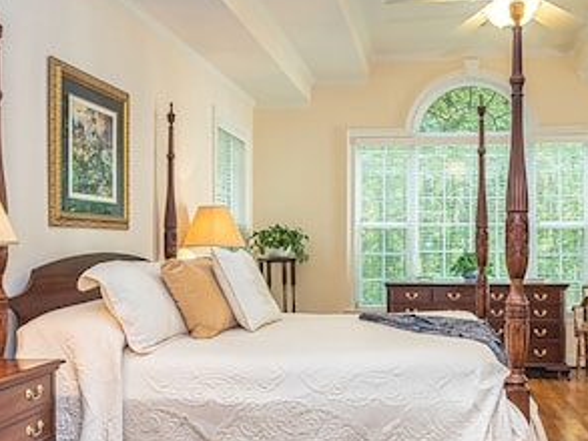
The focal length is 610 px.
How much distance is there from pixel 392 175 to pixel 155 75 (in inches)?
109

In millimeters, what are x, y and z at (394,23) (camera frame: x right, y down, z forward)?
(878, -1676, 5170)

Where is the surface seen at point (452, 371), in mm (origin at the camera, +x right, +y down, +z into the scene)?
(619, 588, 2266)

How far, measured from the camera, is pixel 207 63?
4942 millimetres

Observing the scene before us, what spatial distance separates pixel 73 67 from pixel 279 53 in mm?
1980

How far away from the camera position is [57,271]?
9.73ft

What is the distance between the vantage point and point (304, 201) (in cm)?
625

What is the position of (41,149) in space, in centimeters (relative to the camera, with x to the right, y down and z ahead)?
(-115, -32, 304)

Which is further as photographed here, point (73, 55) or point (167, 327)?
point (73, 55)

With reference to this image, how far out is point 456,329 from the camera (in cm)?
285

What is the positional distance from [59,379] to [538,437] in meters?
1.93

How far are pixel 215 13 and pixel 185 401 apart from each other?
241 centimetres

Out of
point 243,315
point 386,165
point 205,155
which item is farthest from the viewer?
point 386,165

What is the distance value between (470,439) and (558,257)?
4064 mm

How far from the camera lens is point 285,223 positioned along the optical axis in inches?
248

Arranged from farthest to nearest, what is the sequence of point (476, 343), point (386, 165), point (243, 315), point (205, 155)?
point (386, 165)
point (205, 155)
point (243, 315)
point (476, 343)

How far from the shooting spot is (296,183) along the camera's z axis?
20.6 ft

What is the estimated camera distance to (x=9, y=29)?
2828 millimetres

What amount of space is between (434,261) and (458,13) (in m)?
2.38

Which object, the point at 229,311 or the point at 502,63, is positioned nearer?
the point at 229,311

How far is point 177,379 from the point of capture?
8.24 ft

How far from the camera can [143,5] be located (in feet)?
12.5

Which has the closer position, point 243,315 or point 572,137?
point 243,315
